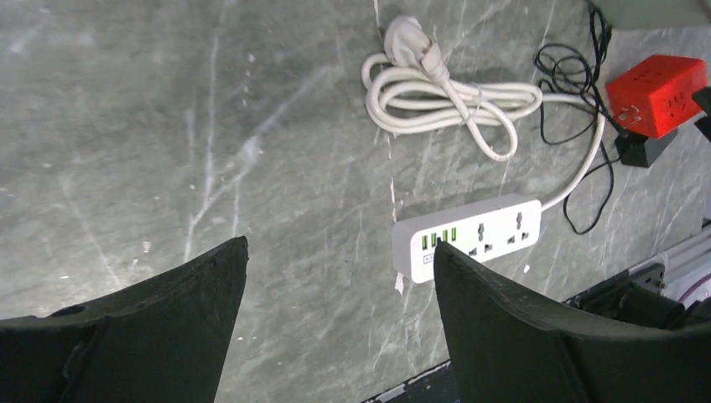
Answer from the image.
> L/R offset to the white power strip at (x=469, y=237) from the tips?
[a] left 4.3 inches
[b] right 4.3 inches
b
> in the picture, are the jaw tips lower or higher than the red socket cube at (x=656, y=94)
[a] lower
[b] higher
a
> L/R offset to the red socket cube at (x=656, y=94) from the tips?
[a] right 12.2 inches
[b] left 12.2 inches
a
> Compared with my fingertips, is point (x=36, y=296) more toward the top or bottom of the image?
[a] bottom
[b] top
a
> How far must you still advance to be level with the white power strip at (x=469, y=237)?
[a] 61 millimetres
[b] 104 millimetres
b
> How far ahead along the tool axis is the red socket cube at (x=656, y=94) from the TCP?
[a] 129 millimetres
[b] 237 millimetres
b
